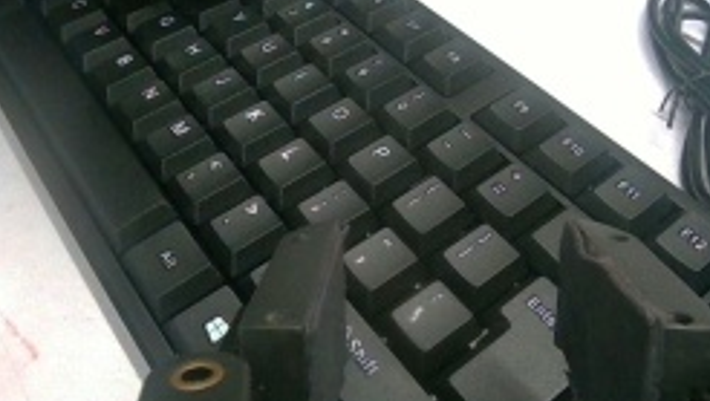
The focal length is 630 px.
Estimate the real-world distance between the keyboard located at x=365, y=162 and the surface at x=518, y=223.

My estimate is 1.6 inches.

I'd like to know how much farther the keyboard located at x=365, y=162 is than the surface at x=595, y=269 from where the camera is.

I'd say 3.1 inches.

Is the surface at x=255, y=281 less than 2 inches from the camera?

no

The surface at x=53, y=272 or the surface at x=365, y=367: which one is nearer the camera?

the surface at x=365, y=367

More than 7.5 inches between the camera and the surface at x=417, y=266?

no

